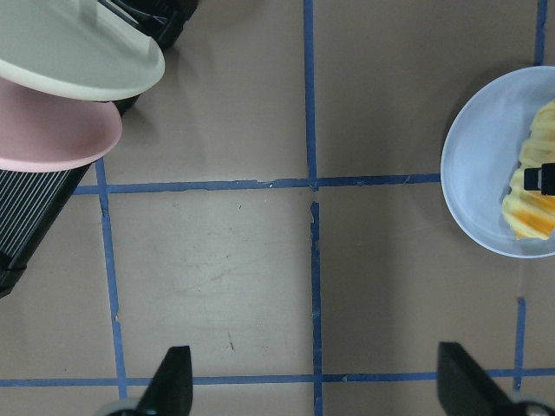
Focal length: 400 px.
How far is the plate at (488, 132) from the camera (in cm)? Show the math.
Physical span ≈ 18.5 cm
Opposite edges: (497, 78), (497, 252)
Apparent span = 252 - 78 = 174 px
Distance = focal length * physical span / apparent span = 400 * 18.5 / 174 = 42.5 cm
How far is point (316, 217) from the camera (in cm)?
46.1
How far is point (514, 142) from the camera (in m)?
0.44
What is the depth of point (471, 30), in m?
0.43
